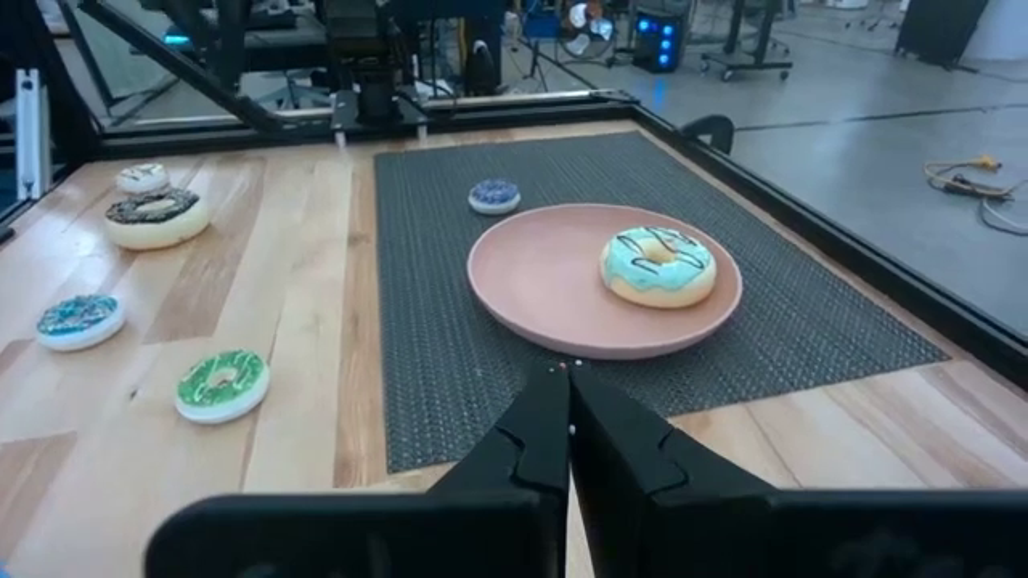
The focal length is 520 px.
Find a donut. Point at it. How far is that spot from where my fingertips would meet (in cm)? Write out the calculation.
Where the fingertips would meet: pixel (566, 381), depth ≈ 10.9 cm
Donut: pixel (659, 265), depth ≈ 36.3 cm
Ahead = object depth − fingertip depth = 36.3 − 10.9 = 25.4 cm
Right of the fingertips ≈ 8.9 cm
Down from the fingertips ≈ -3.7 cm
Straight-line distance = √(ahead² + right² + down²) = √(25.4² + 8.9² + (-3.7)²) = 27.2 cm
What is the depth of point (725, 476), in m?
0.061
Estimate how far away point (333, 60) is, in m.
0.664
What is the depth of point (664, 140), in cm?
68.2
